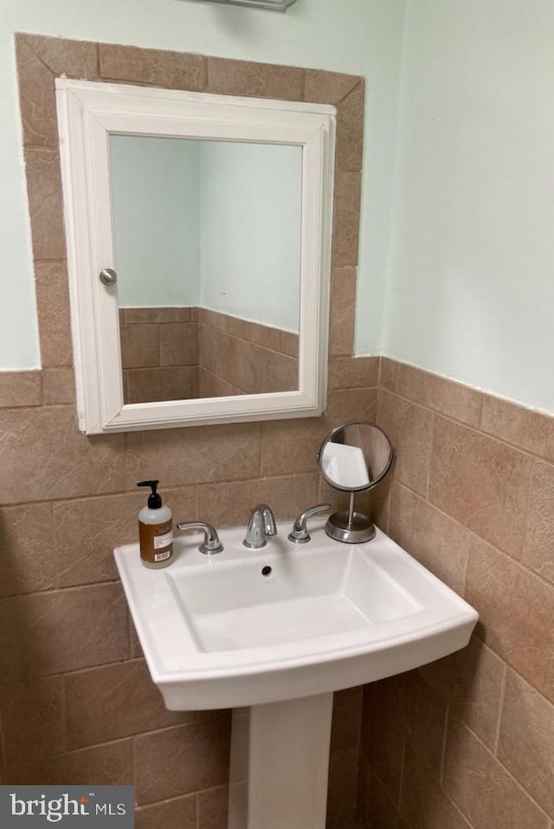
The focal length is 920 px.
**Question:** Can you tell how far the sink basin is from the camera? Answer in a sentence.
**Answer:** From the viewpoint of this photo, the sink basin is 170 cm away.

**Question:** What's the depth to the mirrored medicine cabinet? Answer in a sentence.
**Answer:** Relative to the camera, the mirrored medicine cabinet sits at a depth of 165 cm.

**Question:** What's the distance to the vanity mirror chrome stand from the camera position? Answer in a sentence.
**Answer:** The depth of the vanity mirror chrome stand is 178 cm.

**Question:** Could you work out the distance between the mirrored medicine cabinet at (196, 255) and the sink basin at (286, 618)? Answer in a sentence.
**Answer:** From the mirrored medicine cabinet at (196, 255) to the sink basin at (286, 618) it is 68 cm.

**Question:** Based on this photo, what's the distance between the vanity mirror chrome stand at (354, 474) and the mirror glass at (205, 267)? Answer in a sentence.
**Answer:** The straight-line distance between the vanity mirror chrome stand at (354, 474) and the mirror glass at (205, 267) is 49 cm.

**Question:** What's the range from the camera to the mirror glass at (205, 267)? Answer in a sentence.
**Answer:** The range from the camera to the mirror glass at (205, 267) is 166 cm.

